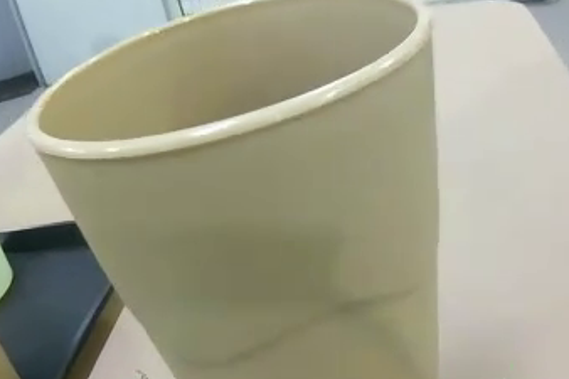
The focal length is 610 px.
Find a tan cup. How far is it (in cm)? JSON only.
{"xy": [260, 268], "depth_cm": 10.1}
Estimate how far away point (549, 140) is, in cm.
36.7
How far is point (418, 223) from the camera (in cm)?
11.7
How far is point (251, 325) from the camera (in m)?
0.110
